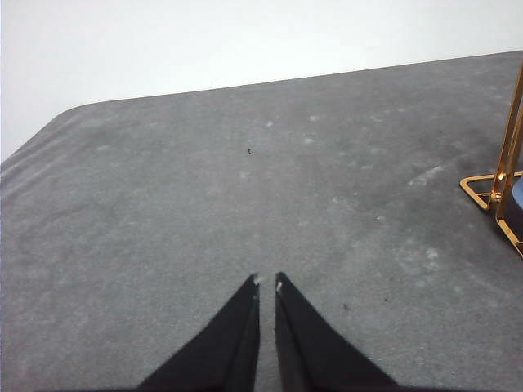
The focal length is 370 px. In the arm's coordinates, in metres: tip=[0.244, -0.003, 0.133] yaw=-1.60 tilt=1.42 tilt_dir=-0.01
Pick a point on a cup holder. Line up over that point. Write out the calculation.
Cup holder: pixel (501, 184)
Where the gripper would land: below the image
Gap right in the image ≈ 0.178 m
Gap up in the image ≈ 0.174 m
Image right, in the arm's axes = (cos(yaw), sin(yaw)) = (cos(-1.60), sin(-1.60)) = (-0.029, -1.000)
Image up, in the arm's axes = (-sin(yaw), cos(yaw)) = (1.000, -0.029)
Move = gap right × image right + gap up × image up = 0.178 × (-0.029, -1.000) + 0.174 × (1.000, -0.029) = (0.169, -0.183) m
Target = tip + move = (0.244, -0.003) + (0.169, -0.183) = (0.413, -0.186) m
Length of the move = √(0.169² + (-0.183)²) = 0.249 m
Lined up before moving (within 0.02 m)? 0.249 ≥ 0.02, so no
